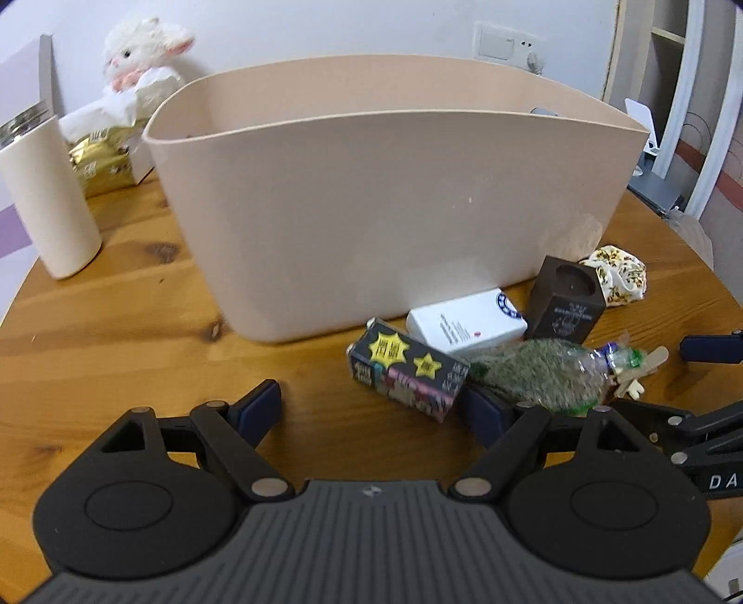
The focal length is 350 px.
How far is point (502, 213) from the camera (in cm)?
14.8
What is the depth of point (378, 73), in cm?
25.6
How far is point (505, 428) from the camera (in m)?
0.099
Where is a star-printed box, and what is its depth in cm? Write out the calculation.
Pixel: (398, 365)
Edge pixels: (354, 343), (456, 395)
Span in the image = √((456 - 354)² + (395 - 343)²) = 114 px
Physical span ≈ 5.0 cm
Distance = focal length × physical span / span in the image = 350 × 5.0 / 114 = 15.4 cm
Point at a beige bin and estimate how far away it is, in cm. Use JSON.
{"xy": [334, 192], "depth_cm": 11.4}
